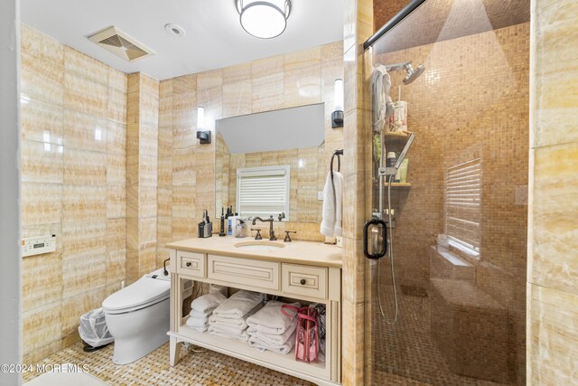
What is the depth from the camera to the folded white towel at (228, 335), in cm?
158.8
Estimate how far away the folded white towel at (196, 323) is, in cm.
169.5
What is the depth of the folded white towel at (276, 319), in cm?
151.3
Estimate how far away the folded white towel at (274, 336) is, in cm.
148.3
